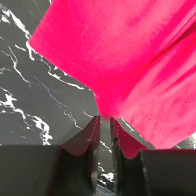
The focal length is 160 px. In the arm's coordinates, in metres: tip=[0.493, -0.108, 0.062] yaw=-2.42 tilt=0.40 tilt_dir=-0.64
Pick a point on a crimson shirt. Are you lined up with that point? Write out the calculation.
Crimson shirt: at (147, 61)
Going straight down, the gripper lands at: (108, 99)
Gap right in the picture ~ 0.037 m
Gap up in the picture ~ 0.047 m
Picture right, in the arm's axes = (cos(yaw), sin(yaw)) = (cos(-2.42), sin(-2.42)) = (-0.751, -0.661)
Picture up, in the arm's axes = (-sin(yaw), cos(yaw)) = (0.661, -0.751)
Move = gap right * picture right + gap up * picture up = 0.037 * (-0.751, -0.661) + 0.047 * (0.661, -0.751) = (0.003, -0.060) m
New position = tip + move = (0.493, -0.108) + (0.003, -0.060) = (0.496, -0.168) m
Distance to move = sqrt(0.003**2 + (-0.060)**2) = 0.060 m
Lined up (within 0.02 m)? 0.060 >= 0.02, so no
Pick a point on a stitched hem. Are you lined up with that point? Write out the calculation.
Stitched hem: at (149, 122)
Going straight down, the gripper lands at: (108, 99)
Gap right in the picture ~ 0.050 m
Gap up in the picture ~ -0.025 m
Picture right, in the arm's axes = (cos(yaw), sin(yaw)) = (cos(-2.42), sin(-2.42)) = (-0.751, -0.661)
Picture up, in the arm's axes = (-sin(yaw), cos(yaw)) = (0.661, -0.751)
Move = gap right * picture right + gap up * picture up = 0.050 * (-0.751, -0.661) + (-0.025) * (0.661, -0.751) = (-0.054, -0.014) m
New position = tip + move = (0.493, -0.108) + (-0.054, -0.014) = (0.439, -0.122) m
Distance to move = sqrt((-0.054)**2 + (-0.014)**2) = 0.056 m
Lined up (within 0.02 m)? 0.056 >= 0.02, so no
